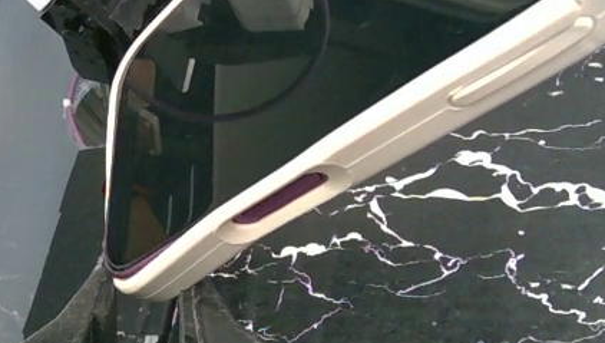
Along the viewing direction, how far away is the spot at (175, 226)? Roughly is fine. Answer: Looks like 4 inches.
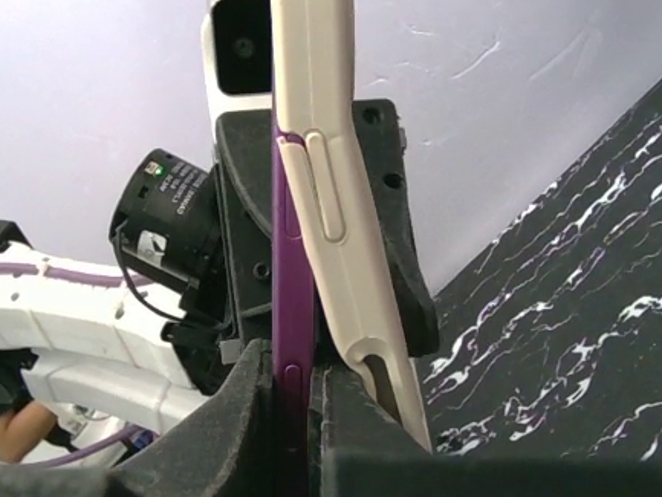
Along the viewing direction, how far away is the spot at (661, 181)? Roughly is fine. Answer: Looks like 22 inches.
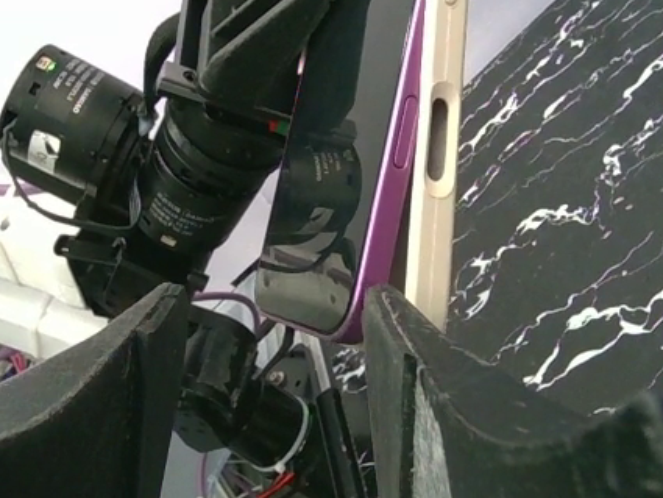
Along the viewing direction, how far away is the spot at (187, 381)? Roughly is fine. Answer: Looks like 18 inches.
